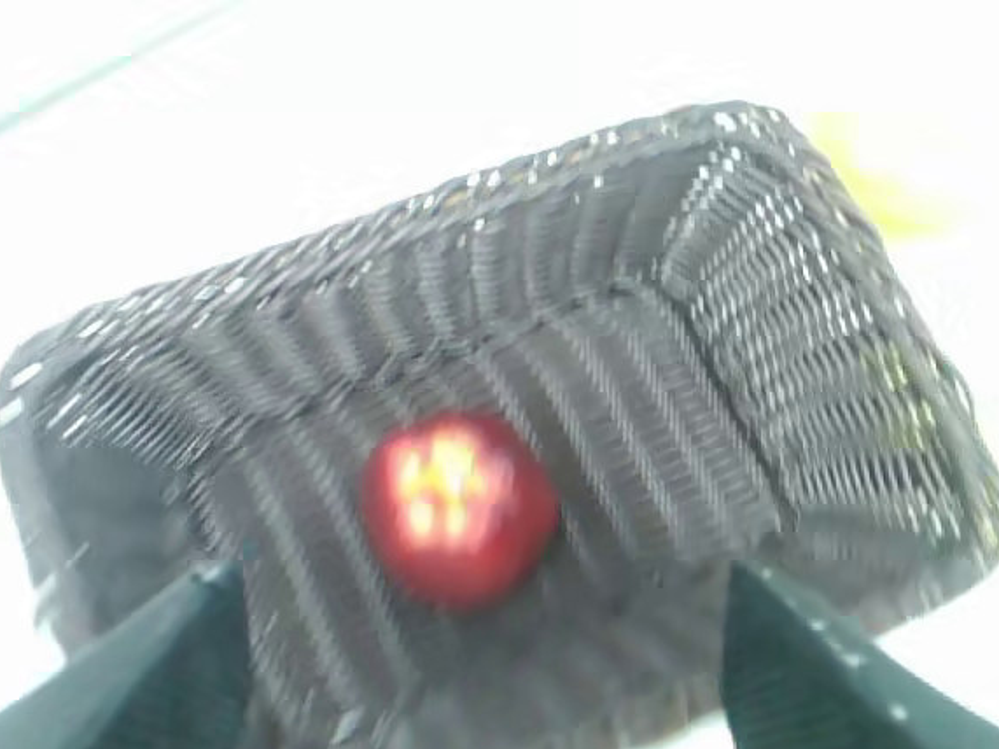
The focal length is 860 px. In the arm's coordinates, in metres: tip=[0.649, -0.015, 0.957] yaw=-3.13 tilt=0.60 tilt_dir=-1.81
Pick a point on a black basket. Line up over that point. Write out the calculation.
Black basket: pixel (667, 293)
Where the gripper would land: (387, 601)
Error right in the picture ≈ 0.107 m
Error up in the picture ≈ 0.119 m
Picture right, in the arm's axes = (cos(yaw), sin(yaw)) = (cos(-3.13), sin(-3.13)) = (-1.000, -0.012)
Picture up, in the arm's axes = (-sin(yaw), cos(yaw)) = (0.012, -1.000)
Move = error right × picture right + error up × picture up = 0.107 × (-1.000, -0.012) + 0.119 × (0.012, -1.000) = (-0.106, -0.120) m
Goal = tip + move = (0.649, -0.015) + (-0.106, -0.120) = (0.543, -0.135) m
Distance to move = √((-0.106)² + (-0.120)²) = 0.160 m
Already lined up (within 0.02 m)? 0.160 ≥ 0.02, so no
